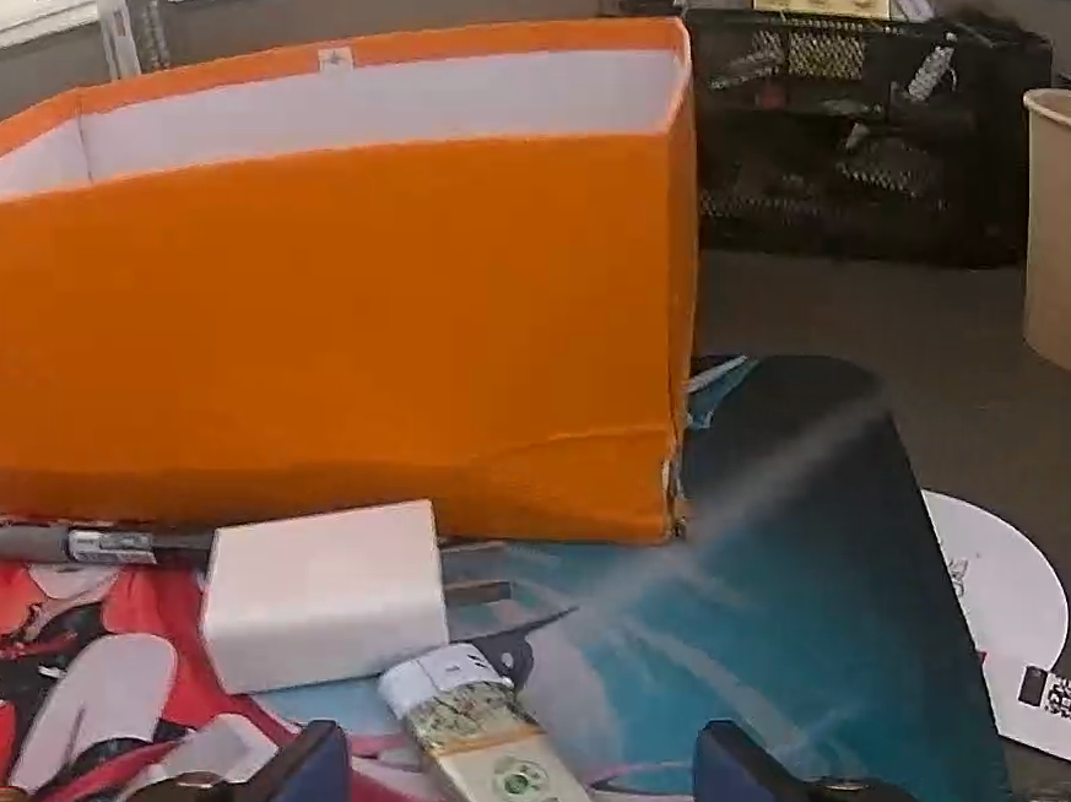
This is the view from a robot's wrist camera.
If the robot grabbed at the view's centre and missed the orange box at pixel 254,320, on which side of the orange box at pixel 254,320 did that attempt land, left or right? right
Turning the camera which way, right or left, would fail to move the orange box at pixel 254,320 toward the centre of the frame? right
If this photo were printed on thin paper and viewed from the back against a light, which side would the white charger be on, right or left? right
